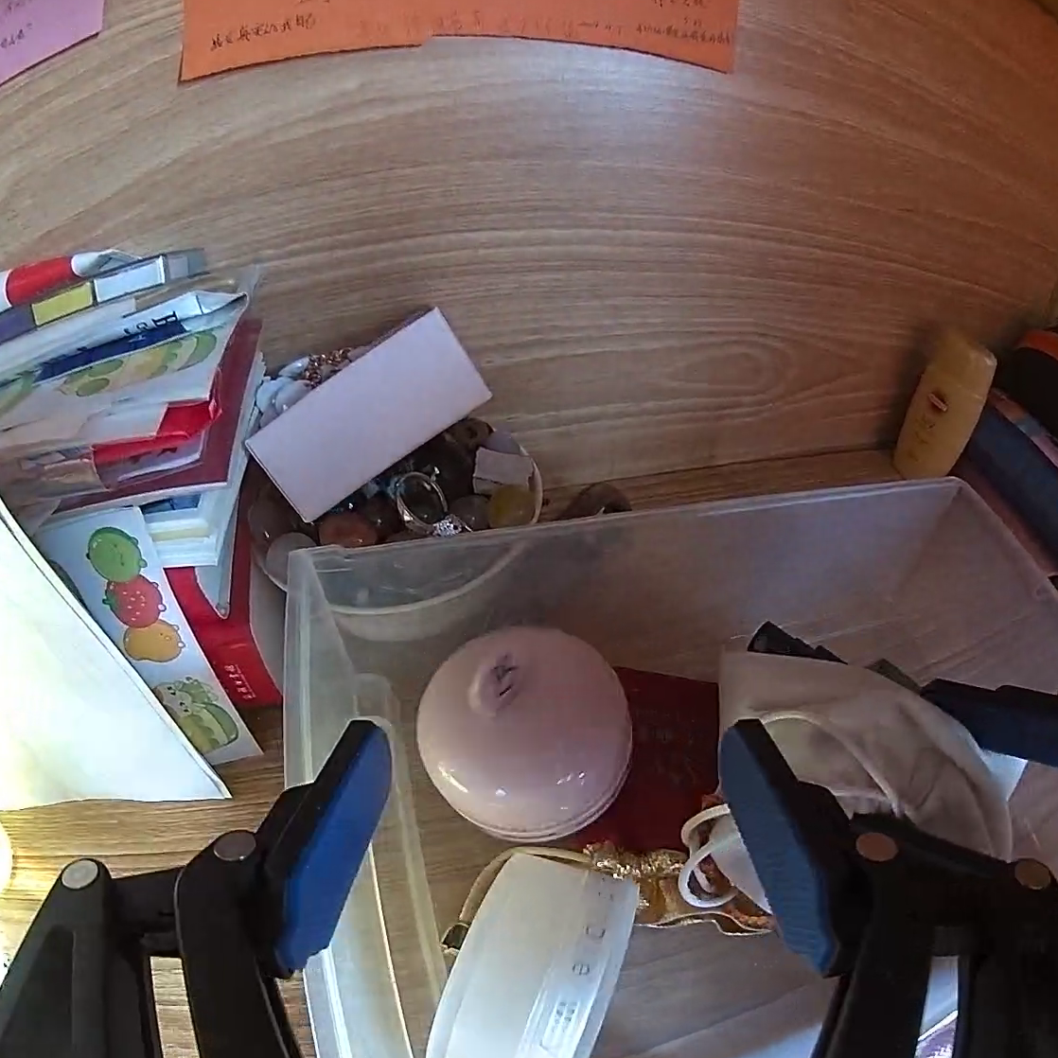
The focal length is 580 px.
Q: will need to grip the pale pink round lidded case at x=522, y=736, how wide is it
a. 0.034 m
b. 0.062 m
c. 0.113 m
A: b. 0.062 m
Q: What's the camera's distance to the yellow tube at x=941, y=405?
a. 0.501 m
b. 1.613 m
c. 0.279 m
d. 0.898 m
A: c. 0.279 m
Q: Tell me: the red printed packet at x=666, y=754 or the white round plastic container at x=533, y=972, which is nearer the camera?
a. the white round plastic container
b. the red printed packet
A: a. the white round plastic container
